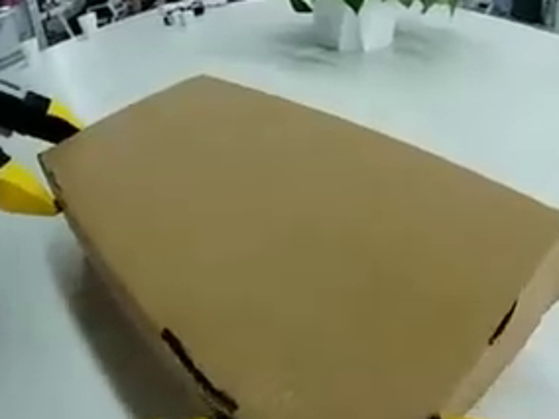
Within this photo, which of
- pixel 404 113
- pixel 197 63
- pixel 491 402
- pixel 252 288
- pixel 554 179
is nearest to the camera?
pixel 252 288

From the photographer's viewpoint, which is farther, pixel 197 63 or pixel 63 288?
pixel 197 63

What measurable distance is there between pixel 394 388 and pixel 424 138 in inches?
13.31

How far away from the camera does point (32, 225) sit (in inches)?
14.35

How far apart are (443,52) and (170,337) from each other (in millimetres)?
675

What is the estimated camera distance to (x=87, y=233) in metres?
0.182

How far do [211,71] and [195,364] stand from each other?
23.70 inches

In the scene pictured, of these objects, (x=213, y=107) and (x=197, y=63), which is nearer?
(x=213, y=107)

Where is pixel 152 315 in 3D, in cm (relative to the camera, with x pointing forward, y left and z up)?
(13.7, 4.5, -3.6)

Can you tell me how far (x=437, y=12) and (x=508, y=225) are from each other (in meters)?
0.977

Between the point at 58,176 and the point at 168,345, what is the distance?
0.533ft

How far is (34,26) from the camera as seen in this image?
5.374 ft

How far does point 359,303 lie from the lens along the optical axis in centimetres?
12.8

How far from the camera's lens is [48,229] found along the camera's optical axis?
354 millimetres

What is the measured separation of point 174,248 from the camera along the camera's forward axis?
163mm

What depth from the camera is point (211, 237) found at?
0.165 meters

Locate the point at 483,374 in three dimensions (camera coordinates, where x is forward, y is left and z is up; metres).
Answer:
(0.113, -0.064, -0.052)

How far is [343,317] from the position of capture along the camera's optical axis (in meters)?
0.124

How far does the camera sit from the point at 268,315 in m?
0.130

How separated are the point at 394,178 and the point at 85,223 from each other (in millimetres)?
147

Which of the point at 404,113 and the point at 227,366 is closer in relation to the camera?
the point at 227,366

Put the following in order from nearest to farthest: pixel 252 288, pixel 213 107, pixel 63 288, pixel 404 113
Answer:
pixel 252 288
pixel 213 107
pixel 63 288
pixel 404 113

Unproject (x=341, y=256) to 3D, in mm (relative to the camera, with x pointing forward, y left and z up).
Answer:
(146, -22, -17)
